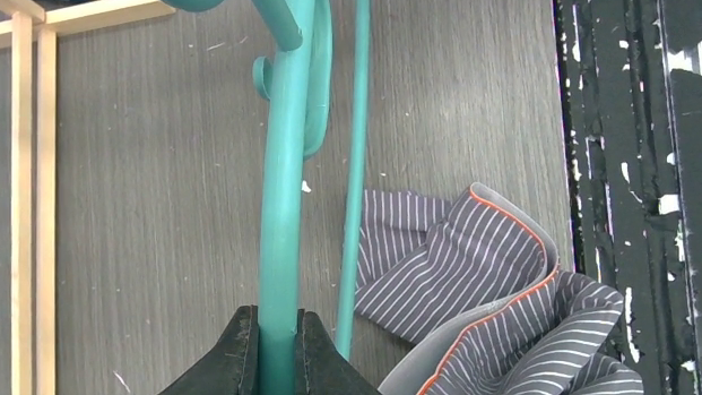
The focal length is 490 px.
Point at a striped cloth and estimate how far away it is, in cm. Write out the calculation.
Position in the image: (465, 289)
Endpoints: (358, 285), (621, 310)
Apparent size = sqrt((621 - 358)^2 + (310 - 285)^2) = 264 px
True size: about 16.8 cm
Distance = focal length * true size / apparent size = 490 * 16.8 / 264 = 31.2 cm
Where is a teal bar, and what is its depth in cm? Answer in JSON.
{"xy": [278, 303], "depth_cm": 12.1}
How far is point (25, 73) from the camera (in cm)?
44.4
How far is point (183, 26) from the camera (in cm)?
44.1
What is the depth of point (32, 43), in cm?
46.1
